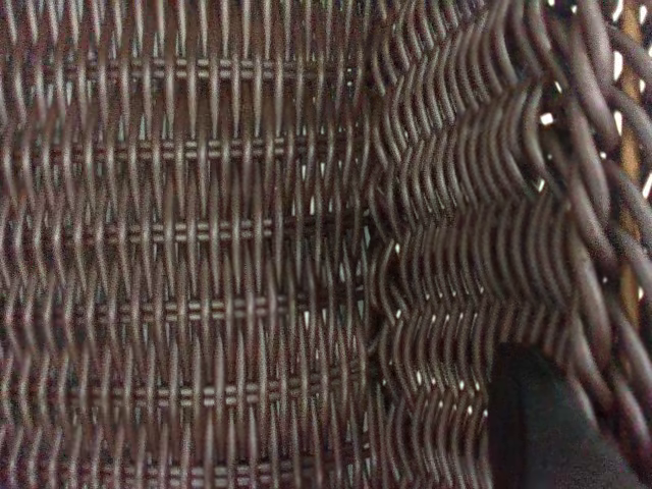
- What is the distance between the camera and the spot at pixel <220, 147>, in mm?
= 202
- Measure the straight-line distance from the spot at pixel <4, 456> to the spot at pixel <211, 360>. [mm]
= 76
- does the spot at pixel <635, 388> sit closer to the lens than the spot at pixel <171, 36> does
= yes
- Please tell me the depth of the spot at pixel <253, 402> as seen from the camera. [mm]
= 209
- i need the depth for the spot at pixel <211, 360>
[mm]
= 204
